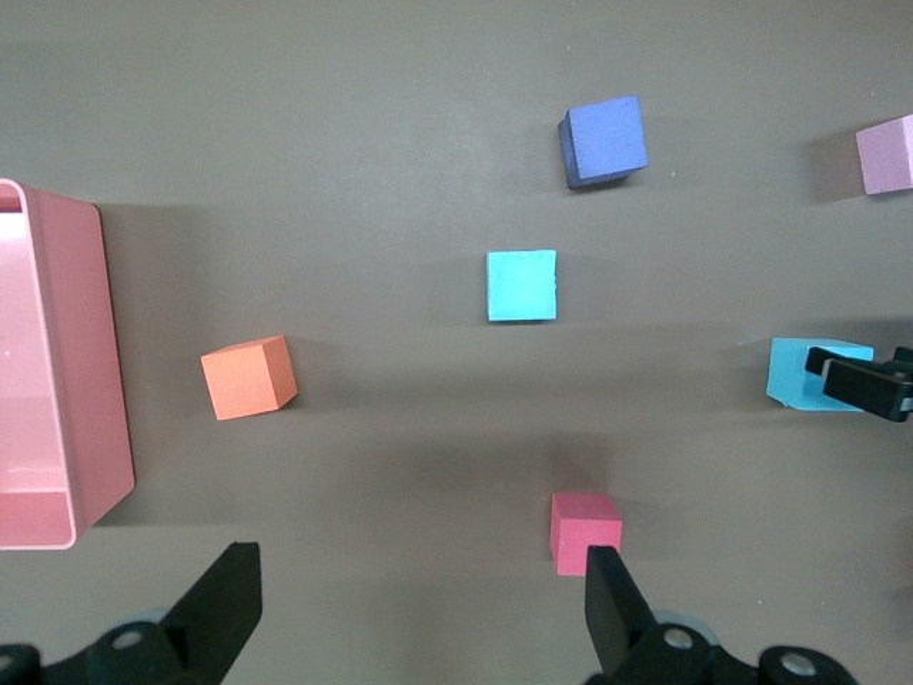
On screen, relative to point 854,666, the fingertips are higher.
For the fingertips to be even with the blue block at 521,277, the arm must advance 332mm.
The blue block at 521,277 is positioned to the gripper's right.
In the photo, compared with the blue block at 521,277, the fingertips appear lower.
